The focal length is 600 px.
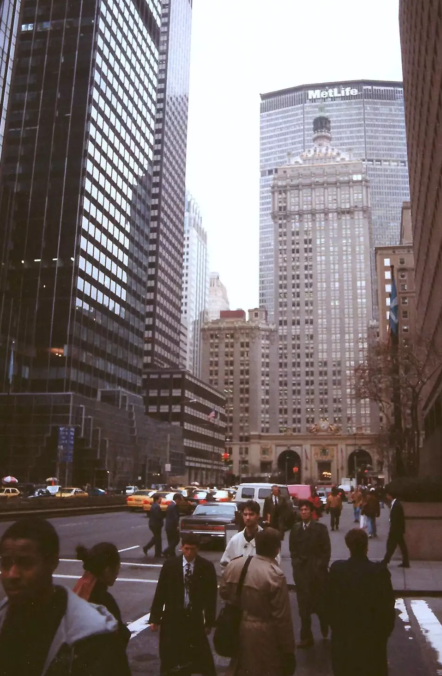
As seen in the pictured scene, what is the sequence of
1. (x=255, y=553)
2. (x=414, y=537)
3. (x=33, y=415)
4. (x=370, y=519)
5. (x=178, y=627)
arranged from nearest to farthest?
(x=178, y=627), (x=255, y=553), (x=414, y=537), (x=370, y=519), (x=33, y=415)

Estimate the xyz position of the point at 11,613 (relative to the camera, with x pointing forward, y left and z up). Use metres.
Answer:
(2.52, 0.87, -1.14)

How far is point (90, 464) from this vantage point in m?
73.5

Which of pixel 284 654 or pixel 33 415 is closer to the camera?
pixel 284 654

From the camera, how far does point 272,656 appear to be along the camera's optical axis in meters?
4.73

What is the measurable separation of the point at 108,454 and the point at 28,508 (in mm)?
40478

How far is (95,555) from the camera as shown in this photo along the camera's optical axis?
4618 mm

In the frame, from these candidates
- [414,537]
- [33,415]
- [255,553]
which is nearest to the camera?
[255,553]

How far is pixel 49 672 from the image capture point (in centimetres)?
239

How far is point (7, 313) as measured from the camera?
241 feet

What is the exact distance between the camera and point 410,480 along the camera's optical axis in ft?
57.9

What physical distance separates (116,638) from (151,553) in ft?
57.2

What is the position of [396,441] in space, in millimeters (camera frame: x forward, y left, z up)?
(35865, -10487, -6160)

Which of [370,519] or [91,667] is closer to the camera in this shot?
[91,667]

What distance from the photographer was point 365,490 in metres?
35.7

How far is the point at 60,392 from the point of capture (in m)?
74.1

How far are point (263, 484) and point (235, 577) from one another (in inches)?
1029

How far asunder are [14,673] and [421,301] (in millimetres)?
56814

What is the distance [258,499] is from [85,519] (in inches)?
414

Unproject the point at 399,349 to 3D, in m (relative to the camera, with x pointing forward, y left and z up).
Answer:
(36.18, -10.76, -0.69)

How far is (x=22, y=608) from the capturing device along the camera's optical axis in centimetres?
253

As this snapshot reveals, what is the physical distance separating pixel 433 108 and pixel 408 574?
30.9m

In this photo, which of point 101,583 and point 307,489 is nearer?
point 101,583
